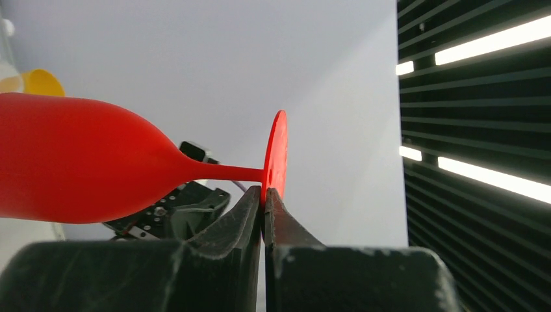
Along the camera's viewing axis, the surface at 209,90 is 72 cm out.
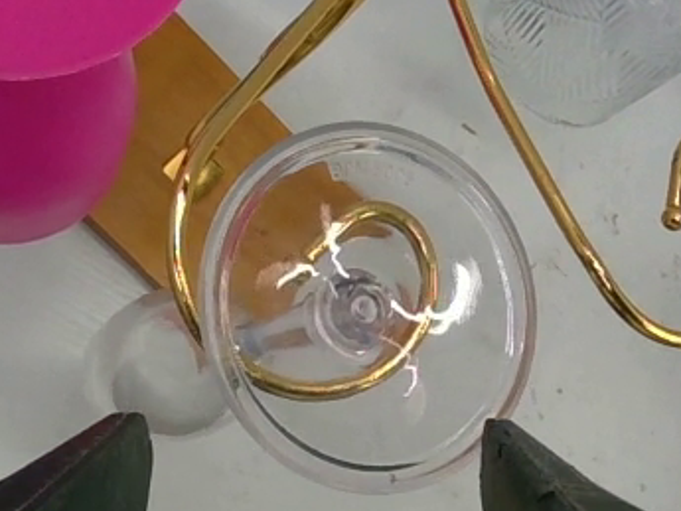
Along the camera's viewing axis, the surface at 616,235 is 61 cm out.
